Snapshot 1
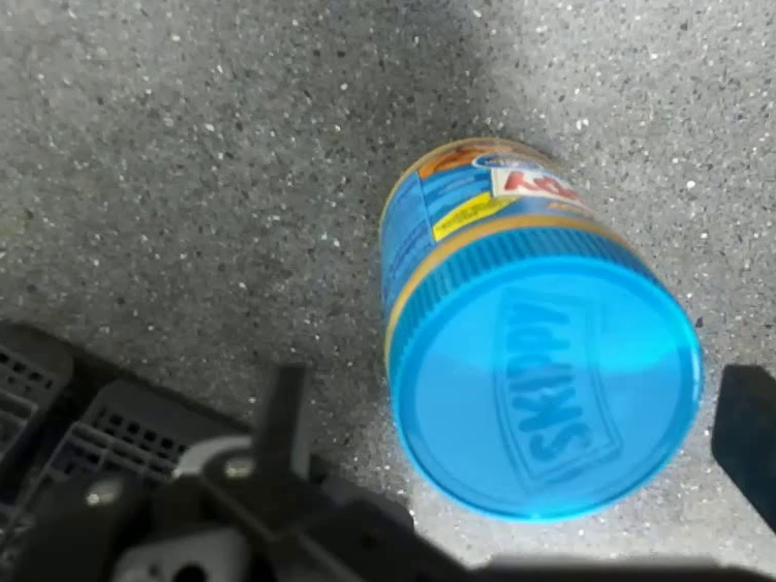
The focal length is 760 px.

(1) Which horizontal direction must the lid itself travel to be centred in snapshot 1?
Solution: left
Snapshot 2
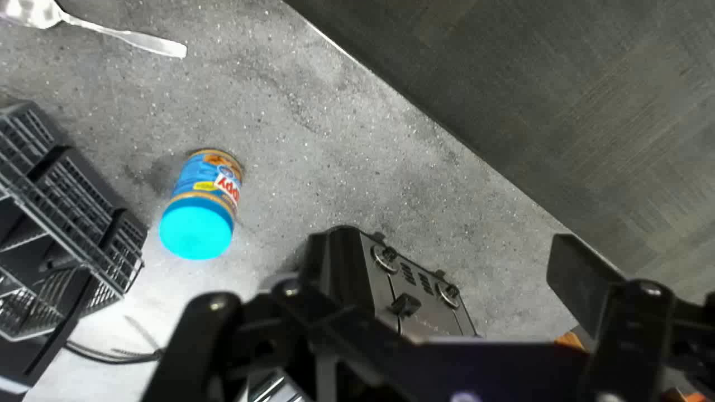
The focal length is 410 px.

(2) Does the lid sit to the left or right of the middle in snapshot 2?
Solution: left
